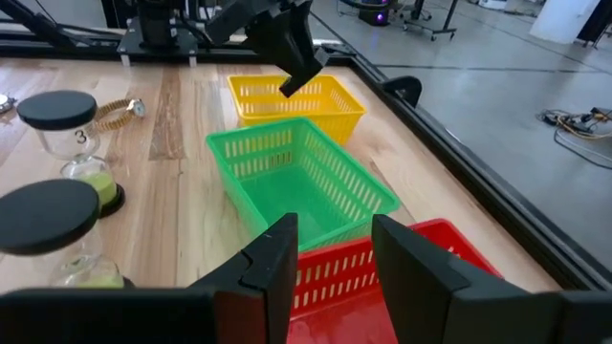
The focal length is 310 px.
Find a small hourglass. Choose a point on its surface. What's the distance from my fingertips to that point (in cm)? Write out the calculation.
Where the fingertips would meet: at (336, 226), depth ~ 10.9 cm
Small hourglass: at (58, 113), depth ~ 21.5 cm
Ahead = object depth - fingertip depth = 21.5 - 10.9 = 10.6 cm
Right of the fingertips ~ -18.3 cm
Down from the fingertips ~ -6.0 cm
Total distance = sqrt(ahead**2 + right**2 + down**2) = sqrt(10.6**2 + (-18.3)**2 + (-6.0)**2) = 22.0 cm
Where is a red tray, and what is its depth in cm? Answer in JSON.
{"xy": [338, 311], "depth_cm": 23.1}
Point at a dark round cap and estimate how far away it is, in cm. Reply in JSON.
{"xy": [50, 210], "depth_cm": 15.1}
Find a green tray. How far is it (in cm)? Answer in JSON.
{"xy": [290, 173], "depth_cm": 35.1}
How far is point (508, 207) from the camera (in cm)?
32.8
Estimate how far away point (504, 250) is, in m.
0.304
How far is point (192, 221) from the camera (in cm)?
28.2
